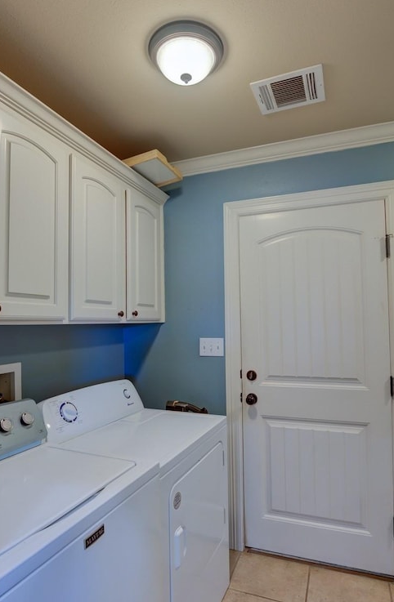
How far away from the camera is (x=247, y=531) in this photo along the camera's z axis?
6.37 ft

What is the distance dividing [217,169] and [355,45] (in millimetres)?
994

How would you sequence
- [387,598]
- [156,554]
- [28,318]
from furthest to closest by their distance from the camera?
[387,598], [28,318], [156,554]

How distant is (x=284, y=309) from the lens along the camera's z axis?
1967 mm

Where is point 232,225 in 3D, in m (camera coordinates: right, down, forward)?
(0.22, -0.45, 2.12)

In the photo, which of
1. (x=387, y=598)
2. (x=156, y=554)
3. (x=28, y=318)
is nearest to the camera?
(x=156, y=554)

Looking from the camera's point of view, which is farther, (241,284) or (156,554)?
(241,284)

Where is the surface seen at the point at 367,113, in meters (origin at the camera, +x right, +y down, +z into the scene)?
(0.86, -0.94, 1.75)

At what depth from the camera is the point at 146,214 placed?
211cm

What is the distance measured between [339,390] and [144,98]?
1764 mm

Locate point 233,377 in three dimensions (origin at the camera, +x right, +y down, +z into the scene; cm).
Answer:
(23, 48, 204)

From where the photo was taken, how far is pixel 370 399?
1.75 meters

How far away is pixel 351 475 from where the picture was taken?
1.76m

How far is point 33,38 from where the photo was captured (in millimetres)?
1336

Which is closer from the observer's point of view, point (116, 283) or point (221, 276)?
point (116, 283)

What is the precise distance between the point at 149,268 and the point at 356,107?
4.48 feet

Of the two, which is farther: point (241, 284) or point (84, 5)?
point (241, 284)

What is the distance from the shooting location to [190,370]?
2162 mm

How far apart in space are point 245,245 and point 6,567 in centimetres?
181

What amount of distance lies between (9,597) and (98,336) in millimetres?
1563

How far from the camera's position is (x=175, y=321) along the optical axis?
2.23 metres

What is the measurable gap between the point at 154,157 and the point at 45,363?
1.20m

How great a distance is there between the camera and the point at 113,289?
175 cm
